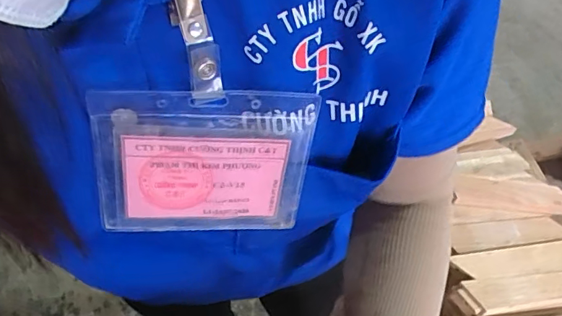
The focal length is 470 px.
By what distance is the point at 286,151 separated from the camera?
231 mm

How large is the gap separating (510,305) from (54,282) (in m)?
1.188

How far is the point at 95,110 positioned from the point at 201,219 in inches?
3.17

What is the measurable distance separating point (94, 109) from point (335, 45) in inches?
4.37

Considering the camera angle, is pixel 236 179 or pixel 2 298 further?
pixel 2 298

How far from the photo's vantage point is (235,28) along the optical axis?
7.81 inches

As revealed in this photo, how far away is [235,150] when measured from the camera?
0.226 m

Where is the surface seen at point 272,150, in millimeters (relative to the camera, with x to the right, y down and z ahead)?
(-4, -3, 229)

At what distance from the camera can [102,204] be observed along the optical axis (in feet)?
0.763

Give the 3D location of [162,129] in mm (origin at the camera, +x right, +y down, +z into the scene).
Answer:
(-54, -13, 212)

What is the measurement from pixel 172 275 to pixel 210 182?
0.511ft

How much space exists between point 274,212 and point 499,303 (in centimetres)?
87.9

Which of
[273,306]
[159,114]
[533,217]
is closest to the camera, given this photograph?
[159,114]

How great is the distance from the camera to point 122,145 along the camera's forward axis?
0.699 feet

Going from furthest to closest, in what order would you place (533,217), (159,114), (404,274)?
(533,217) > (404,274) > (159,114)

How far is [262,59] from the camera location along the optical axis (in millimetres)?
208

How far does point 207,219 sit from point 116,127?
2.76 inches

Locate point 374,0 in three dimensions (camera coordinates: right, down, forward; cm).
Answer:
(4.0, -6.7, 19.9)

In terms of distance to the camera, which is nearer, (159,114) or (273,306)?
(159,114)

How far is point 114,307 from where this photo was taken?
130.1 centimetres

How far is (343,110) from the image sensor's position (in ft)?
0.761

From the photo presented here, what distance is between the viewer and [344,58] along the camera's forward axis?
220 mm

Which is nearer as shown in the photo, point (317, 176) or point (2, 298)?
point (317, 176)
